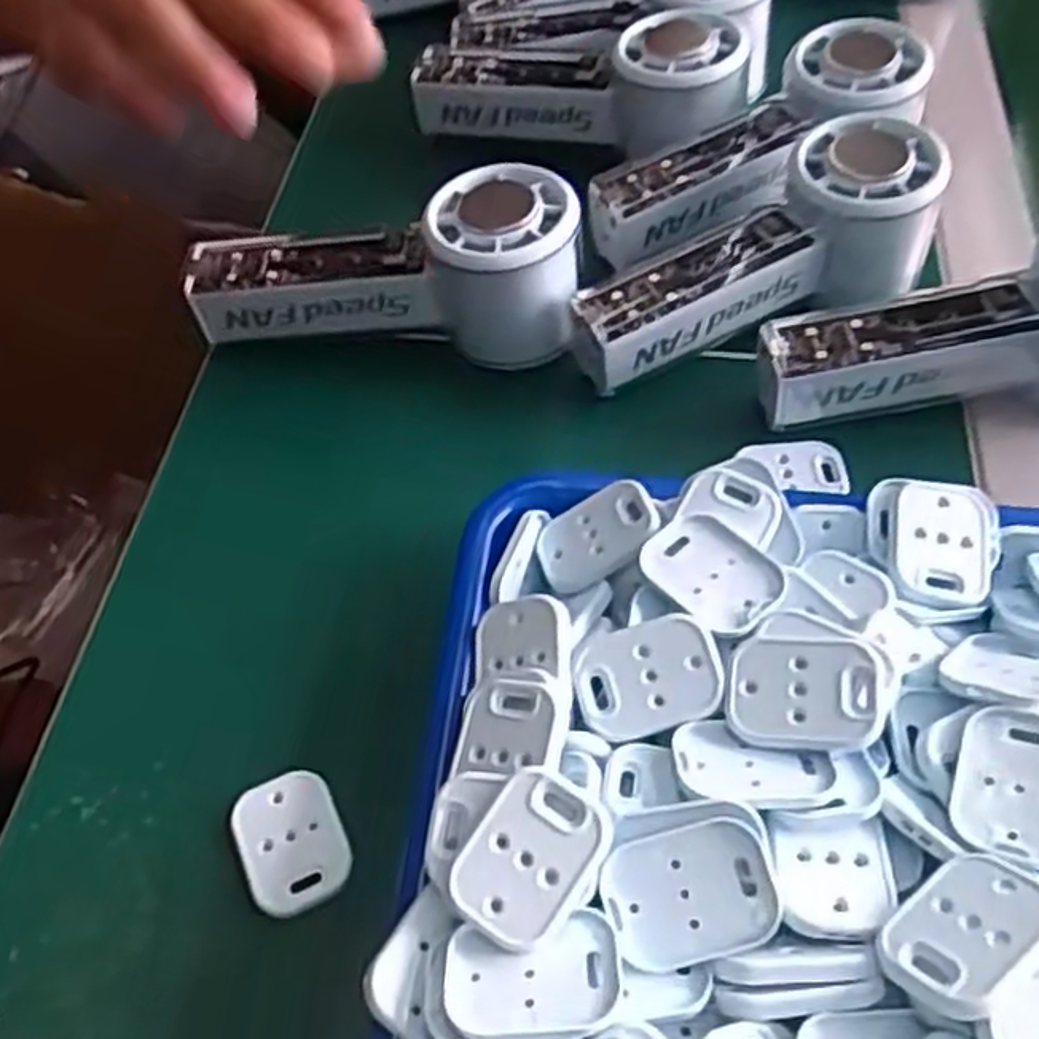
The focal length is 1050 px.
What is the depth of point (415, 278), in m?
0.379
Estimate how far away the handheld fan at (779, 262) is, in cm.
41.2
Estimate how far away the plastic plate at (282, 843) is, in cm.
30.6
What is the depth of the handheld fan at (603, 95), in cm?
48.4
